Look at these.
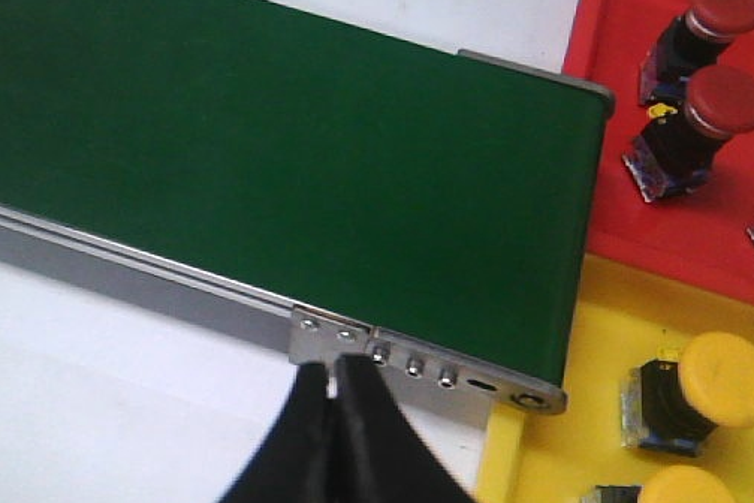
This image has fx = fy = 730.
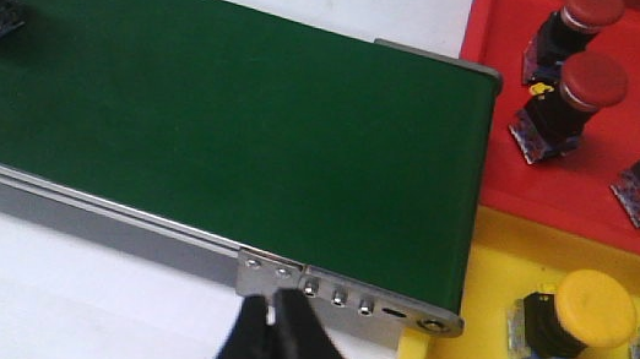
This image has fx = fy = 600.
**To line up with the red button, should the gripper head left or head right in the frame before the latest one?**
right

